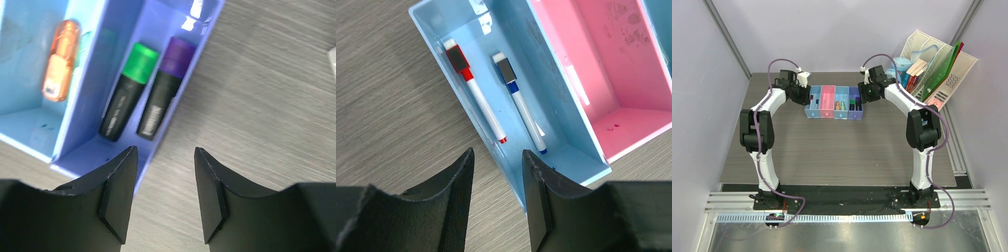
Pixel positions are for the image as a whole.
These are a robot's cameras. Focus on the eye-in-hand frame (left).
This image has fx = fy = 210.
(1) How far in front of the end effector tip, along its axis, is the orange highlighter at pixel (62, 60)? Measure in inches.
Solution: 4 in
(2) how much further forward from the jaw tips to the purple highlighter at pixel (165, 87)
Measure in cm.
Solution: 7 cm
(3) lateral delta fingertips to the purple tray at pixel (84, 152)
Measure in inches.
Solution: Left 3 in
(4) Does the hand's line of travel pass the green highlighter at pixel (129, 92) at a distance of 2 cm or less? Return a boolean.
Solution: False
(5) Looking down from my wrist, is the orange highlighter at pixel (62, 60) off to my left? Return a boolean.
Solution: True
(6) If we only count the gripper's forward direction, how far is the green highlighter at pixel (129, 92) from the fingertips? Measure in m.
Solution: 0.07 m
